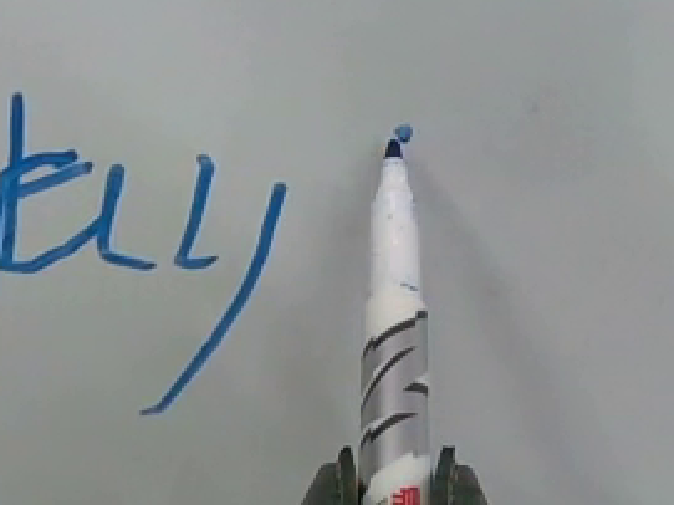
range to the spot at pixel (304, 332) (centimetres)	20.0
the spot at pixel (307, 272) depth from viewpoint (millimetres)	193
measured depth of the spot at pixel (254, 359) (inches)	8.1
